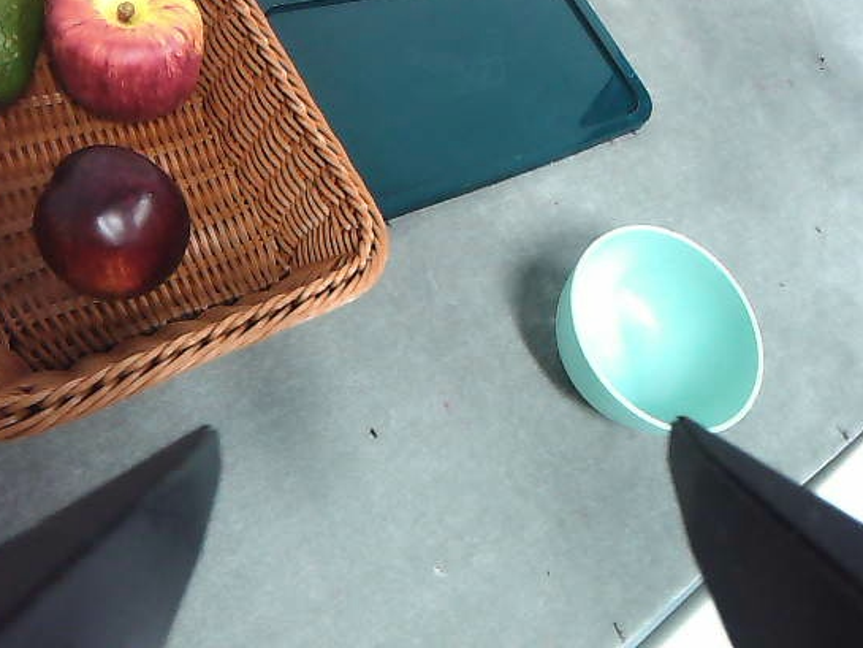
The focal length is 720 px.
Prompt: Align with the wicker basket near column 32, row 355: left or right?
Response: left

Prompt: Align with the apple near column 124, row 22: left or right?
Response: left

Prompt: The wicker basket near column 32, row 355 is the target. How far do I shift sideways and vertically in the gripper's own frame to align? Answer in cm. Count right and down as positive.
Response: [-18.3, 7.6]

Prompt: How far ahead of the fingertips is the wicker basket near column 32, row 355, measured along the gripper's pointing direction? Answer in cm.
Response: 17.9

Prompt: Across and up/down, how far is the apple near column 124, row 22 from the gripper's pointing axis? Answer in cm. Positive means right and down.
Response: [-14.7, -6.1]

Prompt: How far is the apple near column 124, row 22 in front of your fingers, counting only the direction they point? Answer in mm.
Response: 239

